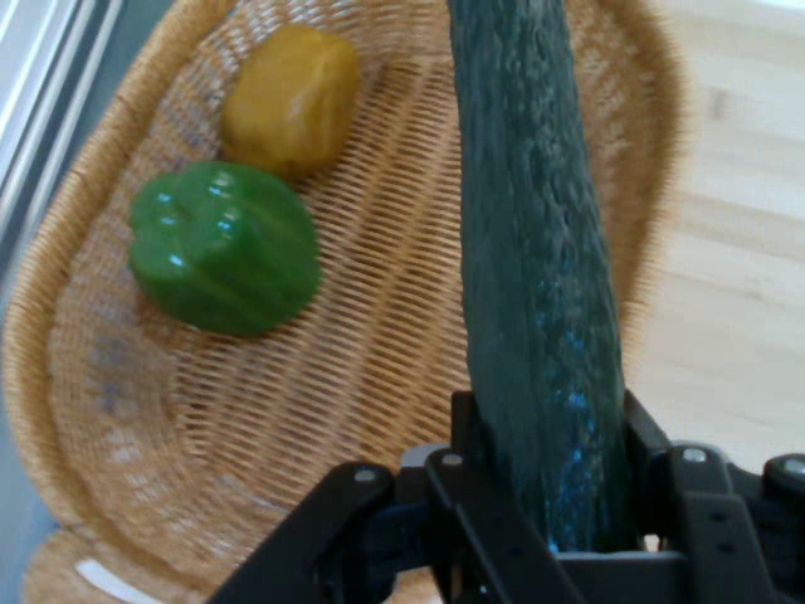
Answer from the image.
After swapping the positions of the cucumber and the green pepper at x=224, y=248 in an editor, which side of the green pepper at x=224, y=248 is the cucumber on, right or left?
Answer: Left.
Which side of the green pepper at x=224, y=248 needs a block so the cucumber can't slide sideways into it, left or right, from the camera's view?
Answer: Right.
